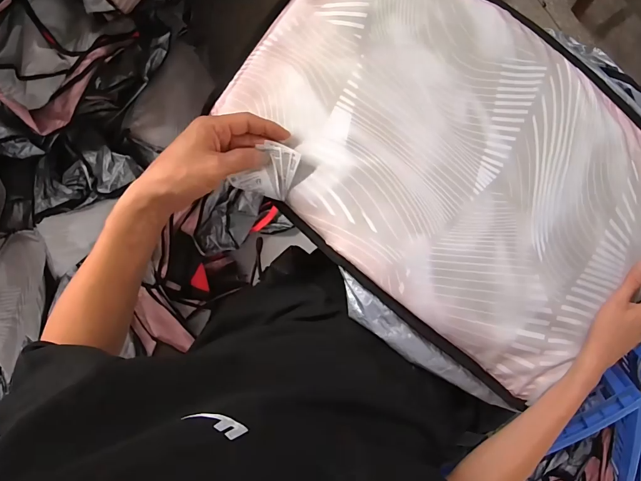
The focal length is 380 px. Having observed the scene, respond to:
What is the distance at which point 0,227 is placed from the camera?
659 mm

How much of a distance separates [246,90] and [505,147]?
0.975 ft

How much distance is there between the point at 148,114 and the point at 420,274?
75.2 centimetres

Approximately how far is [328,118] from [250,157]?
0.301 feet

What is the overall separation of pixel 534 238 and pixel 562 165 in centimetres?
8.4

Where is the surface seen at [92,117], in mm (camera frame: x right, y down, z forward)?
(-561, -302, 793)

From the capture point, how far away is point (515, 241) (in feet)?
1.222

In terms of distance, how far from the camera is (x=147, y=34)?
754 millimetres

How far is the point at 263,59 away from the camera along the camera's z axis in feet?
1.319

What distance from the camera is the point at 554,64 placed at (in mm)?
337

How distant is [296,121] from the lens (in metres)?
0.395

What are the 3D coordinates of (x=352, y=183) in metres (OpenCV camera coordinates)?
(0.033, -0.056, 0.380)

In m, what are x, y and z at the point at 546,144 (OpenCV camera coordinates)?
(0.250, -0.091, 0.353)

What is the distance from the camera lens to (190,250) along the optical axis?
105.3cm

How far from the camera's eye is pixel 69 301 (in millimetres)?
318

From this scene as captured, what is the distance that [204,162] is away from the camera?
0.332 m
